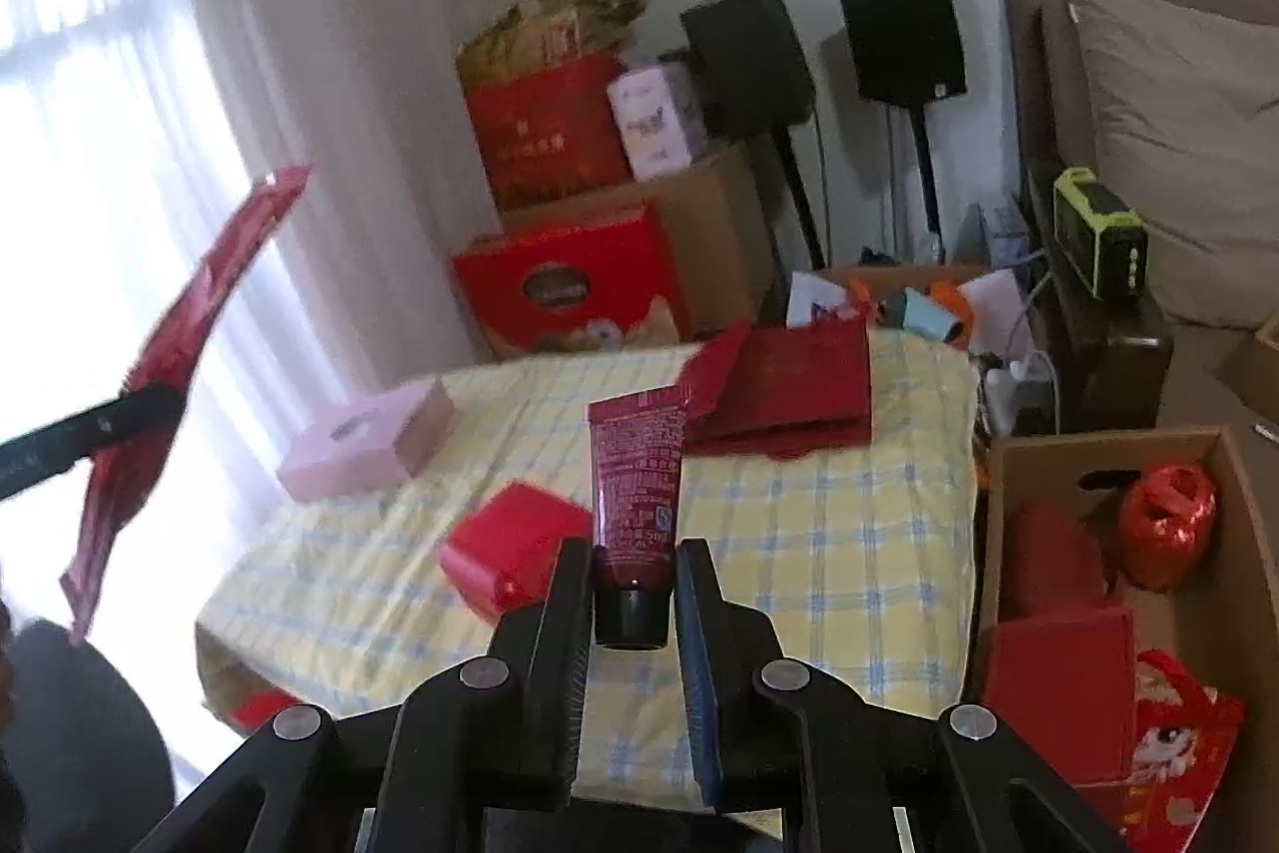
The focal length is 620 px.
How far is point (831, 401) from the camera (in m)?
0.39
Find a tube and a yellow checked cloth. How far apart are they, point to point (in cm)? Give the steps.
Tube: pixel (636, 433), depth: about 13.6 cm
Yellow checked cloth: pixel (854, 546), depth: about 32.6 cm
Offset across the image: about 14.7 cm
Depth offset = 32.6 - 13.6 = 19.0 cm
Total distance = sqrt(offset across the image^2 + depth offset^2) = sqrt(14.7^2 + 19.0^2) = 24.0 cm
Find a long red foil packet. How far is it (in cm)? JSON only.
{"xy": [124, 474], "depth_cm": 19.1}
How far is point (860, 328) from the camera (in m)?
0.44
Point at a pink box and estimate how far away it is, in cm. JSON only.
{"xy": [375, 442], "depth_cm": 52.7}
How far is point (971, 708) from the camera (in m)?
0.07
